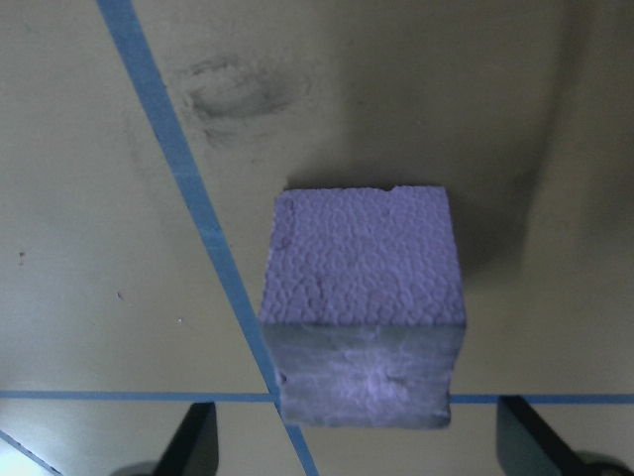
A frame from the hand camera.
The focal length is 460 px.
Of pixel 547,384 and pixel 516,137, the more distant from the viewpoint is pixel 547,384.
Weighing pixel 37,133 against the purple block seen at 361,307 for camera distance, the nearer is the purple block seen at 361,307.
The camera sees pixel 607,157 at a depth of 6 inches.
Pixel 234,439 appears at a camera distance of 13 inches.
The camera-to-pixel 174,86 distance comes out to 6 inches.
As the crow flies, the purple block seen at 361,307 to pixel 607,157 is 4 inches.
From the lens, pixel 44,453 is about 15 inches away.
